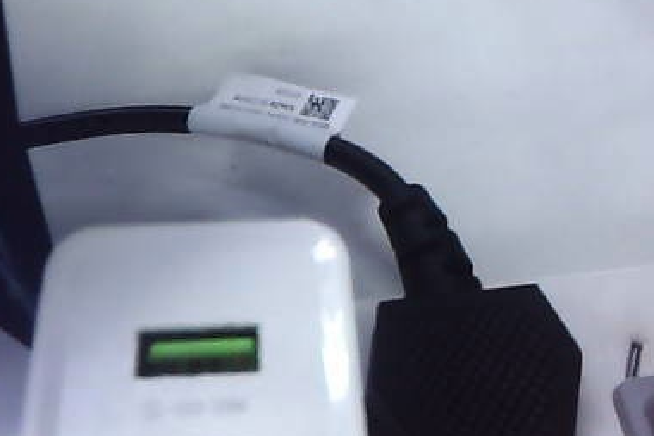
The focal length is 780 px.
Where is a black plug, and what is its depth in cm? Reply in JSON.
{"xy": [475, 367], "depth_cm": 13.3}
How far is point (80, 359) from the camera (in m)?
0.094
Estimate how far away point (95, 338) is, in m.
0.095
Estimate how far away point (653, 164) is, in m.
0.202
